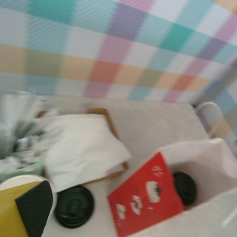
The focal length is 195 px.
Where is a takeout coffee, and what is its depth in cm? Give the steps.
Location: (184, 187)
Edges: (178, 171), (193, 202)
Span in the image = √((193 − 178)² + (202 − 171)²) = 34 px
Physical span ≈ 8.5 cm
Distance = focal length × physical span / span in the image = 195 × 8.5 / 34 = 48.8 cm
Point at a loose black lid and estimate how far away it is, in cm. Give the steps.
Location: (75, 206)
Edges: (67, 189), (81, 226)
Span in the image = √((81 − 67)² + (226 − 189)²) = 40 px
Physical span ≈ 8.7 cm
Distance = focal length × physical span / span in the image = 195 × 8.7 / 40 = 42.4 cm
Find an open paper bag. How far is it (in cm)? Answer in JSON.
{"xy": [213, 160], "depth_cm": 49.2}
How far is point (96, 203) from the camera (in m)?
0.496
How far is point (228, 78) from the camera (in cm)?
87.0
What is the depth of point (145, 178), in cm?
38.1
